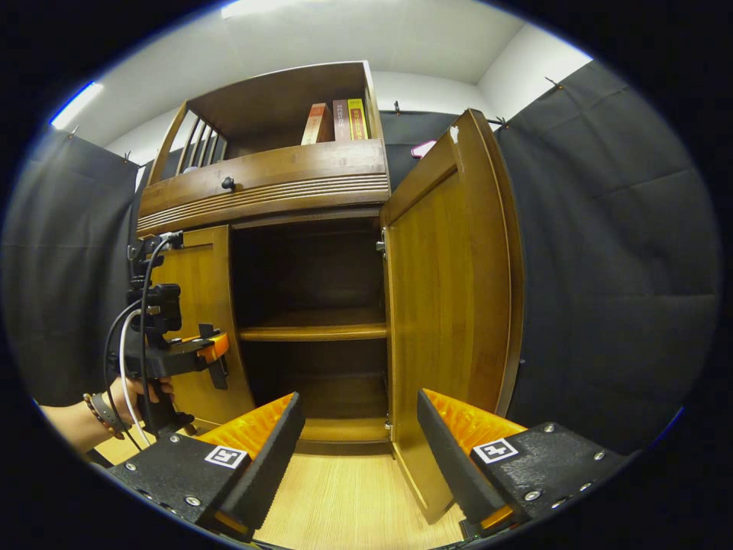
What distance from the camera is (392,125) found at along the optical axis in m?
0.95

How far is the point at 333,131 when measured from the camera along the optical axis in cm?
64.8

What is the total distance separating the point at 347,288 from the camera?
80.0 cm

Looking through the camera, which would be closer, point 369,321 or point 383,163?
point 383,163

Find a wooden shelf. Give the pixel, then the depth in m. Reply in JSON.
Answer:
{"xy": [314, 330], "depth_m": 0.439}

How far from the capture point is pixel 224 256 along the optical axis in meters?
0.39

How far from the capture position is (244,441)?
3.02 inches

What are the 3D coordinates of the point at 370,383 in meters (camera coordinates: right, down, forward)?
(0.019, 0.416, 0.750)

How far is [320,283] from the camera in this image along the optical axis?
0.79 meters

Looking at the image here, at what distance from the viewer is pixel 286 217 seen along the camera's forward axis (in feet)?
1.29

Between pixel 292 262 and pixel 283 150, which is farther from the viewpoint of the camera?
pixel 292 262

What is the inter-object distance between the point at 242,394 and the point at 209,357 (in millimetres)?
167

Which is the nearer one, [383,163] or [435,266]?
[435,266]

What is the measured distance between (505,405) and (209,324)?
17.22 inches

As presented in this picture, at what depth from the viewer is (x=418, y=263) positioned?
251mm

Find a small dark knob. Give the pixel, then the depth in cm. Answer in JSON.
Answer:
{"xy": [228, 183], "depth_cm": 36.9}

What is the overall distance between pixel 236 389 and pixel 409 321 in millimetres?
386

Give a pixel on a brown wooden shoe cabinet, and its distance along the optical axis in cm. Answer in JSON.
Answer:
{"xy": [265, 186], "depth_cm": 38.7}

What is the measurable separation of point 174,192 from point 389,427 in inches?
29.15

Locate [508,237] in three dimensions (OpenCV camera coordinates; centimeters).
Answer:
(6.9, -2.0, 10.2)
